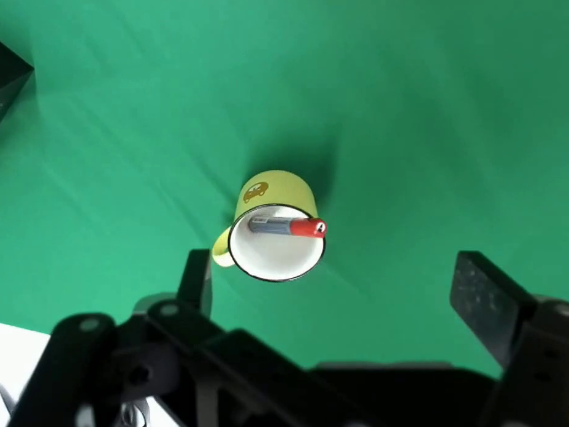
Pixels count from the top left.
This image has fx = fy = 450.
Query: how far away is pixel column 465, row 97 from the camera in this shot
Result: Roughly 45.4 centimeters
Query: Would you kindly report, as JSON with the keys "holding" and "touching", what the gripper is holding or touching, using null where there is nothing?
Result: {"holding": null, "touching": null}
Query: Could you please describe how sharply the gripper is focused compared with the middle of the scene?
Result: The gripper in the foreground looks blurrier than the middle of the scene.
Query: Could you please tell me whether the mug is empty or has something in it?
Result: The mug is not empty, as there is an object resting in it.
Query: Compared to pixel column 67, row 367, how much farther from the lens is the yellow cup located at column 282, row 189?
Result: Roughly 36.1 centimeters
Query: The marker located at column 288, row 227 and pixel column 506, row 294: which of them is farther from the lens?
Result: The marker located at column 288, row 227
